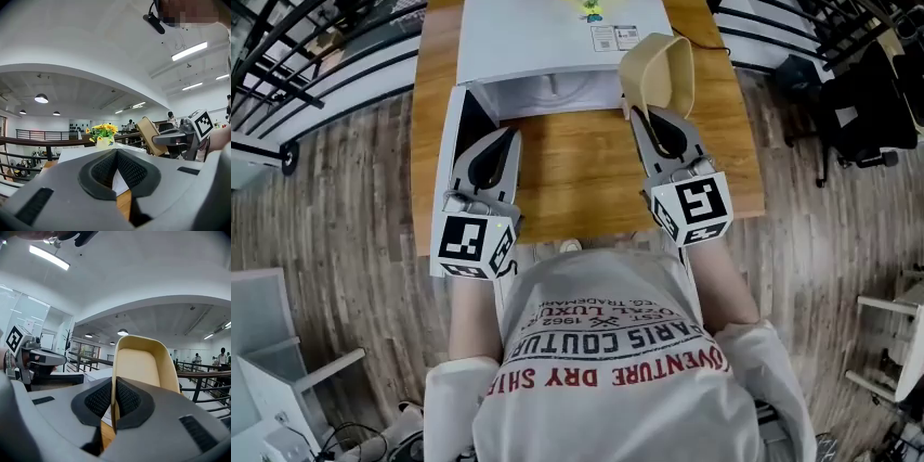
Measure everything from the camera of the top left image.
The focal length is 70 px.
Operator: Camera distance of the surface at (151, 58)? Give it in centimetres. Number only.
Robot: 199.3
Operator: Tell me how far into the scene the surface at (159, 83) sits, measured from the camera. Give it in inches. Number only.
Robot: 127.2
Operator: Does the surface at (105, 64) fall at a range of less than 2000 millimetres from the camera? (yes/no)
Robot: yes
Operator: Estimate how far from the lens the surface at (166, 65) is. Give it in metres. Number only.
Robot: 2.115
